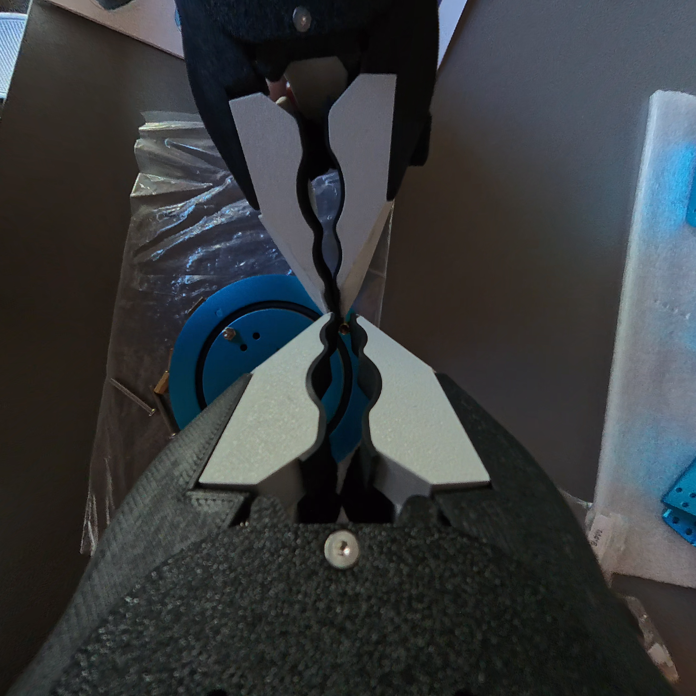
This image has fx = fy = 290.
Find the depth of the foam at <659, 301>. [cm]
19 centimeters
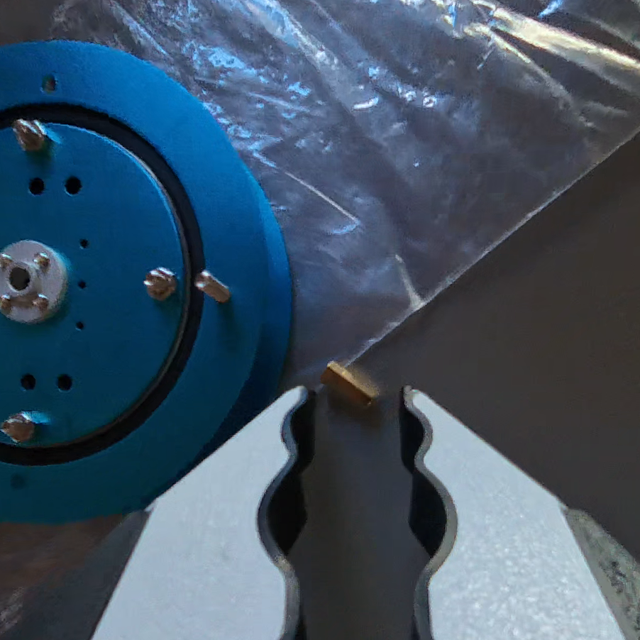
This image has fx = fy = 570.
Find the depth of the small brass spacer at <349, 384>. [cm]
15 centimeters
